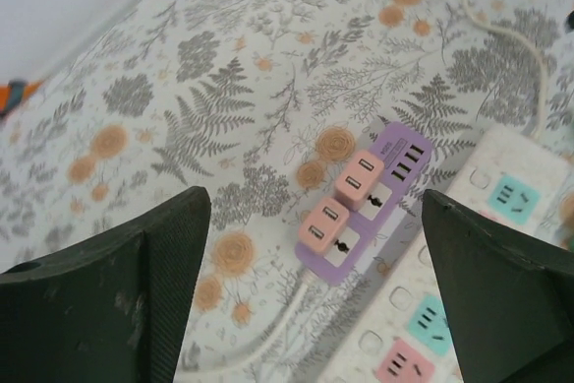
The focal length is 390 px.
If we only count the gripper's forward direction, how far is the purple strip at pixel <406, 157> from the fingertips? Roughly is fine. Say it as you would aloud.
one hundred forty-three millimetres

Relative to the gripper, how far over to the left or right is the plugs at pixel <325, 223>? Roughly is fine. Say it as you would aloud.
nine millimetres to the right

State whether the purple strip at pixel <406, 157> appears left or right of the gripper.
right

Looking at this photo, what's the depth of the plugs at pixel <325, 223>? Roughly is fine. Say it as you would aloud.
two hundred ninety-two millimetres

